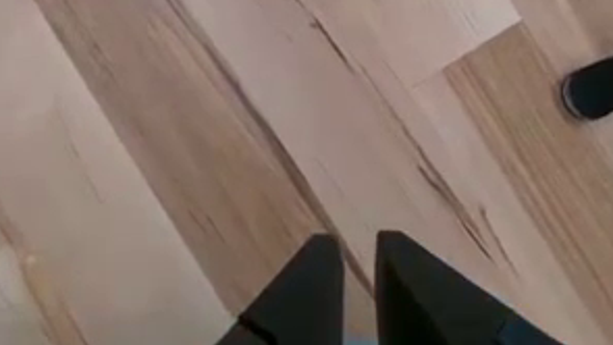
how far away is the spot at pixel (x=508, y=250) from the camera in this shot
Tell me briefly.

It's 226 millimetres away.

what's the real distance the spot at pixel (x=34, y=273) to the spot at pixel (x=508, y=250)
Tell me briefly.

Close to 158 millimetres.

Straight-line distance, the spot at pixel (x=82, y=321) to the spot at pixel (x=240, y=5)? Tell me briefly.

Looks like 117 millimetres.

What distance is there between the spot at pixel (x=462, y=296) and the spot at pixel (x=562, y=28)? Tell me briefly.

Just about 171 millimetres.

